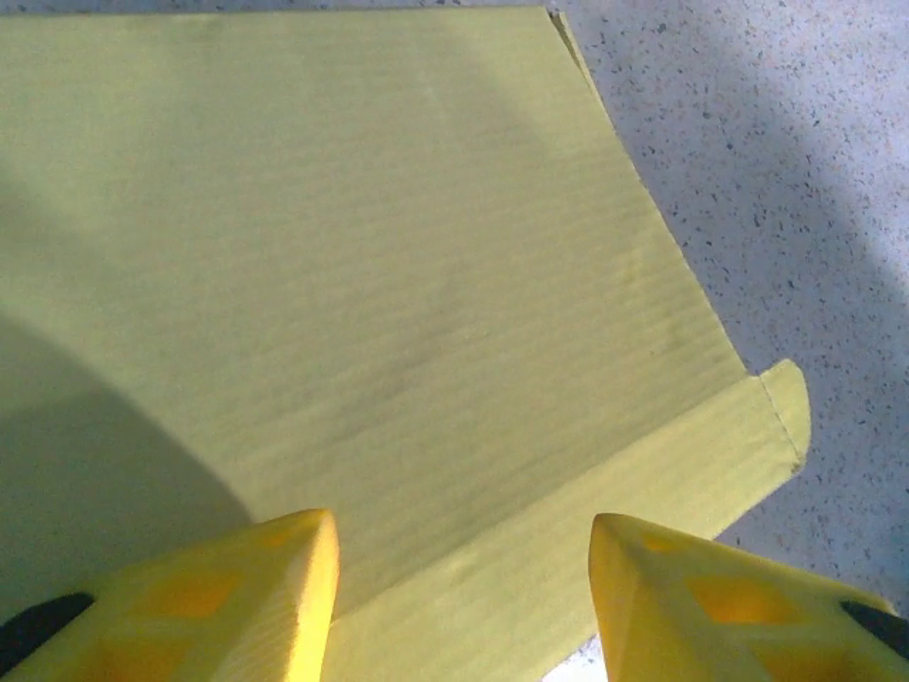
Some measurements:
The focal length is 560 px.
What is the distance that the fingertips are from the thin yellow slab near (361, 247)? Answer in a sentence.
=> Measured from the fingertips, the thin yellow slab near (361, 247) is 2.8 in away.
